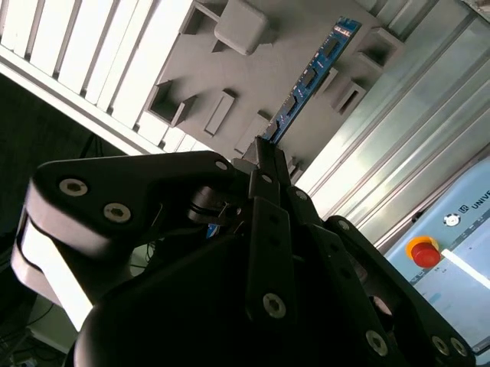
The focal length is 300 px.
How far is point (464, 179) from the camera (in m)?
0.33
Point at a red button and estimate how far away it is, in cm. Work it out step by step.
Position in the image: (426, 255)
Endpoints: (419, 243), (431, 267)
Apparent span = sqrt((431 - 419)**2 + (267 - 243)**2) = 27 px
Real span ~ 3.0 cm
Distance from the camera = focal length * real span / apparent span = 300 * 3.0 / 27 = 33.3 cm
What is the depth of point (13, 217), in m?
1.61
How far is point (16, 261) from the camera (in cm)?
8.8
